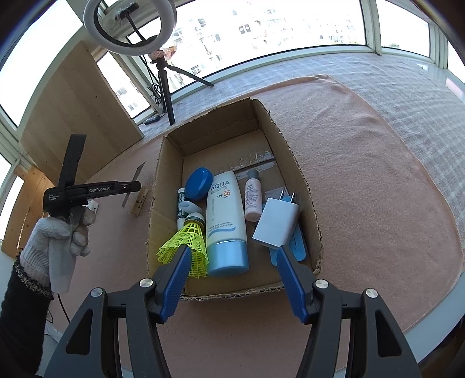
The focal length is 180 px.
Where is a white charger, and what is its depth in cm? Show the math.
Position in the image: (273, 233)
Edges: (262, 212), (295, 226)
Size in pixels = √((295 - 262)² + (226 - 212)²) = 36 px
Real size ≈ 3.6 cm
Distance = focal length × real size / size in pixels = 180 × 3.6 / 36 = 18.0 cm
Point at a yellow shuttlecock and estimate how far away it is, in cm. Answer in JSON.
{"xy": [191, 235], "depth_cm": 18.6}
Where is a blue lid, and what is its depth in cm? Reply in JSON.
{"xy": [196, 189], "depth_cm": 24.0}
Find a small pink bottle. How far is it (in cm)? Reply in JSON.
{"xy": [252, 209], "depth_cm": 19.4}
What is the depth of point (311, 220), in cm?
14.4
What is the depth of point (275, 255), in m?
0.174
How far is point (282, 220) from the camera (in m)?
0.167
